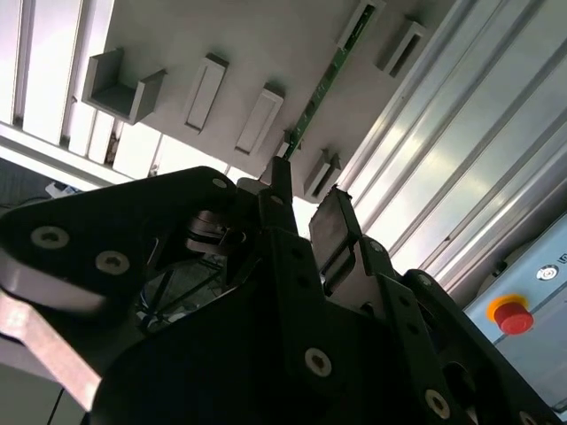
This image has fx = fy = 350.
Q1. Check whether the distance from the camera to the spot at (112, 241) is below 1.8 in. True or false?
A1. False

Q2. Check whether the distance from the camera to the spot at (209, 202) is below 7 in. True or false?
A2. True

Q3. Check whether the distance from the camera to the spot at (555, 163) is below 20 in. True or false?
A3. True

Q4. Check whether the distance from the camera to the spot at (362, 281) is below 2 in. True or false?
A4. False

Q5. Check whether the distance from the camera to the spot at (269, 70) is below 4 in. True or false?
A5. False

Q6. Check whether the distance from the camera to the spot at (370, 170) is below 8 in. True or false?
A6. False

